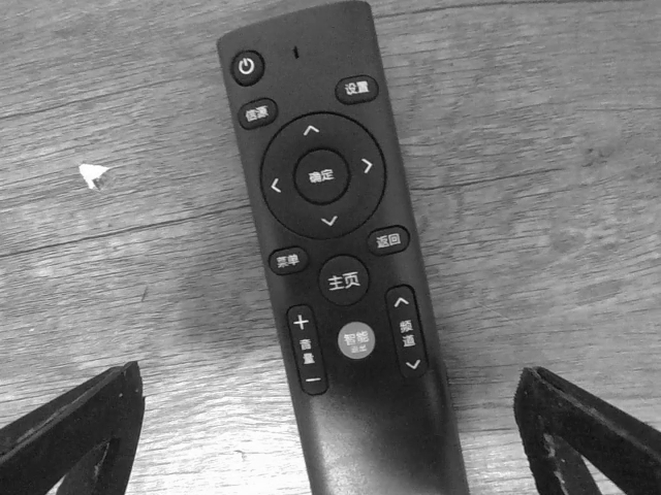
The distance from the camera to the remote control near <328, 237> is 9.6 centimetres.
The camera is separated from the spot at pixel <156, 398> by 11.6 centimetres.
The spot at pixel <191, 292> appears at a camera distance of 11.4 centimetres.
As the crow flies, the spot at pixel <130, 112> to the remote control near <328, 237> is 6.9 centimetres.
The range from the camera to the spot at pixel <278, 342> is 11.3 centimetres.
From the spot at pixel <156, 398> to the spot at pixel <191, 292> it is 3.3 centimetres.
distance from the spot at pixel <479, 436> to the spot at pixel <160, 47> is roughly 13.9 centimetres
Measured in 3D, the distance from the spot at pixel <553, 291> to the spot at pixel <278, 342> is 7.5 centimetres.
